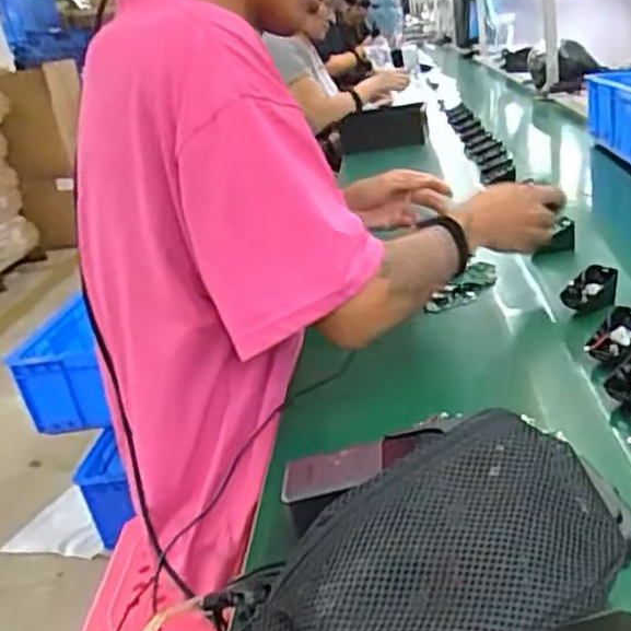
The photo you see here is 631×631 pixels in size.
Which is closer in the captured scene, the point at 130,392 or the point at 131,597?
the point at 130,392

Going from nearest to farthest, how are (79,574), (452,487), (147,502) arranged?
(452,487)
(147,502)
(79,574)

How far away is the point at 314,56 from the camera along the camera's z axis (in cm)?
240.9

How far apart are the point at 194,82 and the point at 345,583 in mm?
417

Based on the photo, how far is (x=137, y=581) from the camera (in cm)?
95.7

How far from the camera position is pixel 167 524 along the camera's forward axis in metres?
0.797

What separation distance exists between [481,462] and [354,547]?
0.284ft

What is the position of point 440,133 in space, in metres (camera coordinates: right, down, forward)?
(0.461, -0.660, 2.686)

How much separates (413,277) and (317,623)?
0.392 m

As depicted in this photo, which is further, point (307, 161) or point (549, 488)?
point (307, 161)

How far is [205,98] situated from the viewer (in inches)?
24.51

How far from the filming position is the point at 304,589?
0.393m

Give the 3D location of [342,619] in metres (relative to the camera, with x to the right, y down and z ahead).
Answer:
(0.014, 0.155, 0.372)

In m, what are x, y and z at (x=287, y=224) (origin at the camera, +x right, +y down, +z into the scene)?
(-0.020, -0.075, 0.636)

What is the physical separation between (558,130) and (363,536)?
1752mm

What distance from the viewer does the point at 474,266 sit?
3.106 feet

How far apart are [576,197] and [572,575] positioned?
1.637 m

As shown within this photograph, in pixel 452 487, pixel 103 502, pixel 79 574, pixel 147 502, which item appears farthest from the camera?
pixel 79 574

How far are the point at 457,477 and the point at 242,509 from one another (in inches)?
15.67

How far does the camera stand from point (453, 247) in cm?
75.0

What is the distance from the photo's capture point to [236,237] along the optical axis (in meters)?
0.652

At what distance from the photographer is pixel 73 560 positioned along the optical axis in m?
1.839
